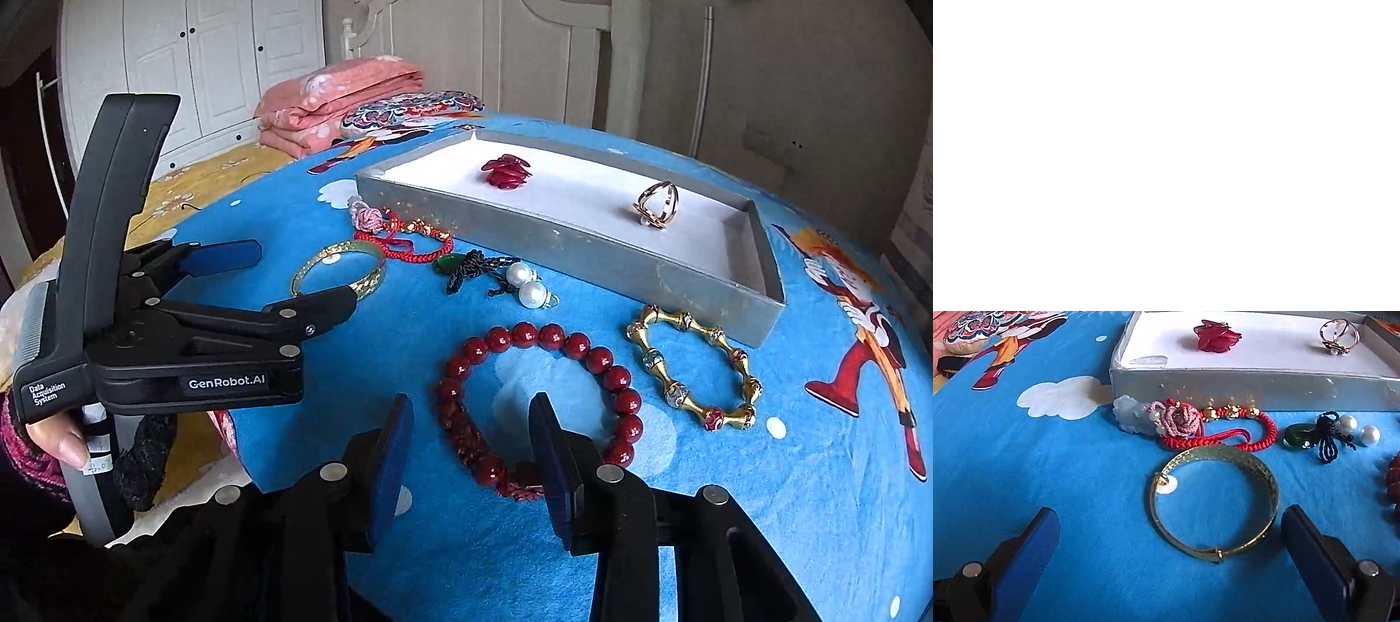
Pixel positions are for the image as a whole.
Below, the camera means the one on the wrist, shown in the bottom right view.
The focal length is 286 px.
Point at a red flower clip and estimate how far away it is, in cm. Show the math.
Location: (1216, 337)
Edges: (1196, 334), (1239, 341)
Size in the image = √((1239 - 1196)² + (341 - 334)²) = 44 px
True size ≈ 3.9 cm
Distance from the camera = focal length × true size / size in the image = 286 × 3.9 / 44 = 25.3 cm
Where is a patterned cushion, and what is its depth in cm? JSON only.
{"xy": [1001, 318], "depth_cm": 56.1}
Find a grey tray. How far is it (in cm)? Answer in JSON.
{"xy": [1264, 386], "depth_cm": 16.8}
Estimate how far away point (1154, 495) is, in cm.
13.3
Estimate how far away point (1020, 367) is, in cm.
26.3
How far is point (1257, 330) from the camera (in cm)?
28.7
